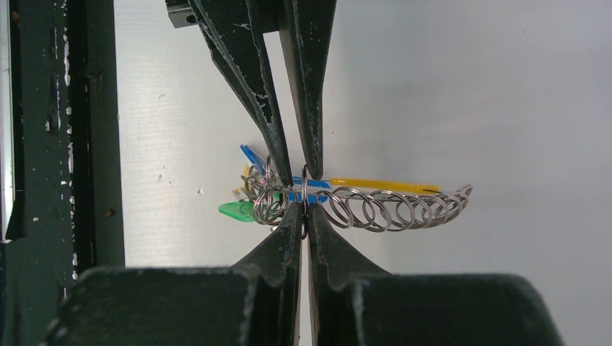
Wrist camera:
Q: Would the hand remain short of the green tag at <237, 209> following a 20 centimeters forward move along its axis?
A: Nope.
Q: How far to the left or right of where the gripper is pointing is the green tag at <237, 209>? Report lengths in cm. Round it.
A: Left: 6 centimeters.
